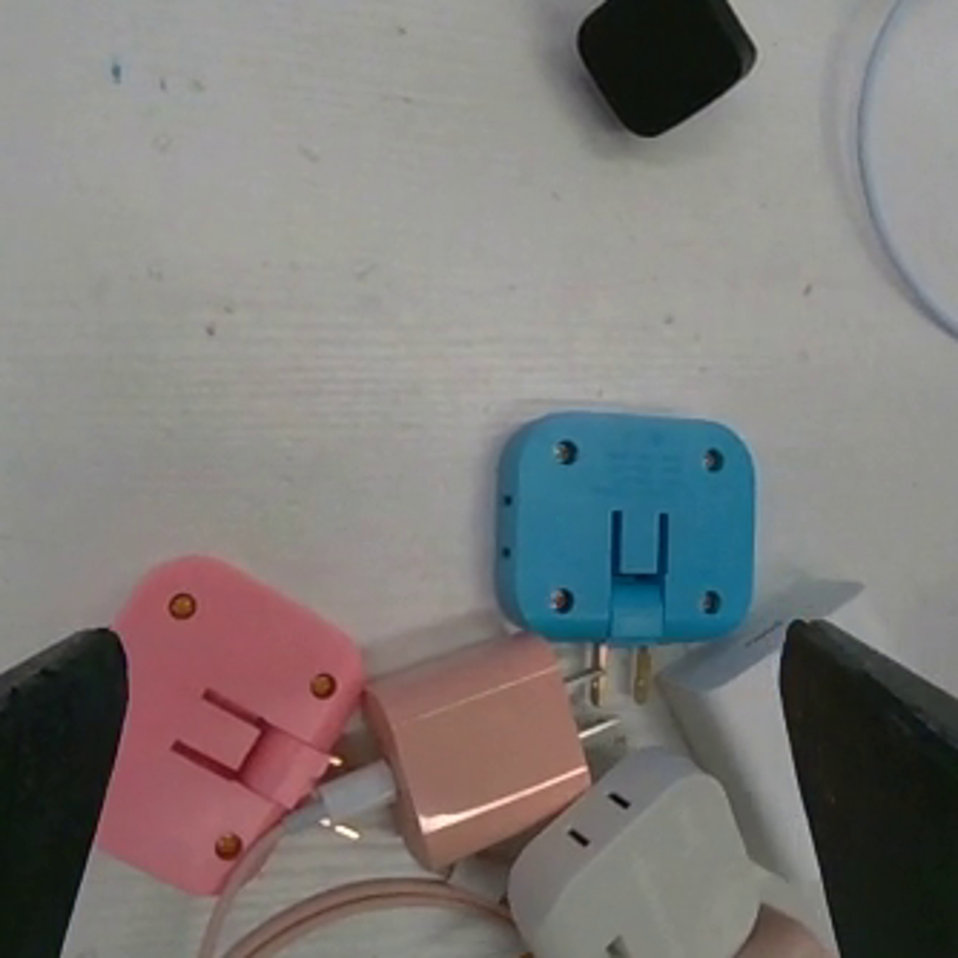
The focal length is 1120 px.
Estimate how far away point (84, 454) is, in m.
0.251
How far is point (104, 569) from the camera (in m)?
0.251
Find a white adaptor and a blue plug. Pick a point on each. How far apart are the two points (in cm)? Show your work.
White adaptor: at (635, 893), depth: about 25.5 cm
Blue plug: at (623, 506), depth: about 27.4 cm
Gap in the image plane: about 8.8 cm
Depth gap = 27.4 - 25.5 = 1.9 cm
Distance = sqrt(gap in the image plane^2 + depth gap^2) = sqrt(8.8^2 + 1.9^2) = 9.0 cm
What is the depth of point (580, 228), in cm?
29.2
